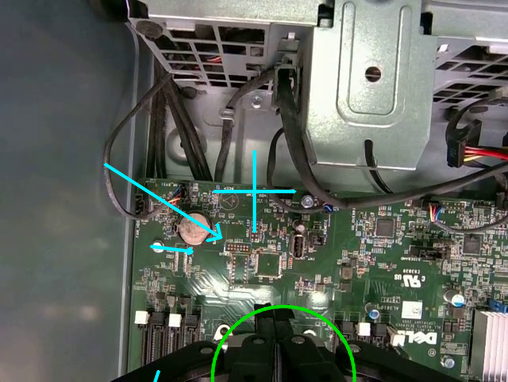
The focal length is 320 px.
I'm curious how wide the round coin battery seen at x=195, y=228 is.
The round coin battery seen at x=195, y=228: about 0.021 metres.
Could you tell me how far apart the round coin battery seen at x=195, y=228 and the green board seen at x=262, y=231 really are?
Looks like 0.043 metres.
